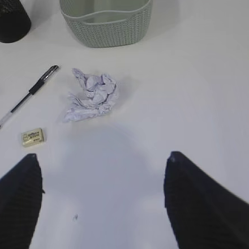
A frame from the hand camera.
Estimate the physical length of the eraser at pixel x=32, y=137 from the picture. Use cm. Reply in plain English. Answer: Measured along its longest side, the eraser at pixel x=32, y=137 is about 3.4 cm.
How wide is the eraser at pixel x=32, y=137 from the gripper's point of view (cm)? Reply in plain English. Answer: The true width of the eraser at pixel x=32, y=137 is 2.4 cm.
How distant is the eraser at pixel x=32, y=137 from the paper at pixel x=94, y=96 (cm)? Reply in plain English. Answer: Measured in 3D, the distance from the paper at pixel x=94, y=96 to the eraser at pixel x=32, y=137 is 11.6 cm.
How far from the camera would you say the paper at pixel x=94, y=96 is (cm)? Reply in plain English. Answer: The distance between the lens and the paper at pixel x=94, y=96 is 43.2 cm.
